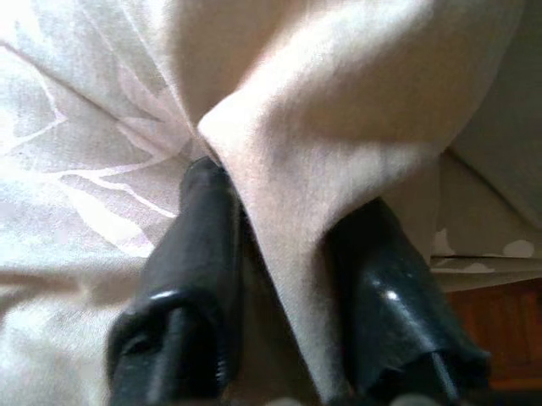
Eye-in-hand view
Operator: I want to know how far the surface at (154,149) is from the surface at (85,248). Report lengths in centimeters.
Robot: 3.3 centimeters
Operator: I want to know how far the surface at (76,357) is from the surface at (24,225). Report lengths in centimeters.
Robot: 3.8 centimeters
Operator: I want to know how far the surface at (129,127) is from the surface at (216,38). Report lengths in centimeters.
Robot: 4.1 centimeters
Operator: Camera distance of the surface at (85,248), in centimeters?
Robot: 9.0 centimeters
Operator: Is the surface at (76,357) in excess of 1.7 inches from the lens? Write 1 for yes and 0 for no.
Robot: 1
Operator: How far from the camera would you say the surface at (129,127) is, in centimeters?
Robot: 9.2 centimeters
